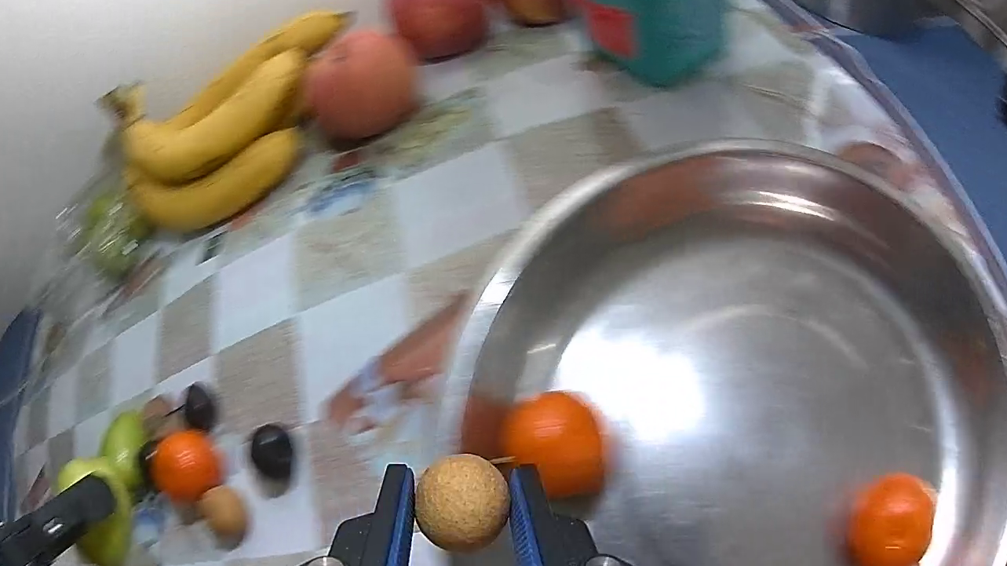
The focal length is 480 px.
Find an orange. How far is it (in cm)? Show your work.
Position in the image: (547, 430)
Endpoints: (544, 393), (560, 497)
Size in pixels = √((560 − 544)² + (497 − 393)²) = 105 px
Real size ≈ 3.6 cm
Distance from the camera = focal length × real size / size in pixels = 480 × 3.6 / 105 = 16.5 cm
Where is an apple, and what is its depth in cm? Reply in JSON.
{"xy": [434, 1], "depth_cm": 25.1}
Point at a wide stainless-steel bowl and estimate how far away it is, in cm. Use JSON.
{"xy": [774, 337], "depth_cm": 16.0}
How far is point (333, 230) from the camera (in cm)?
26.4
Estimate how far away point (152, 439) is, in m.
0.27
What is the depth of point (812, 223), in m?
0.16
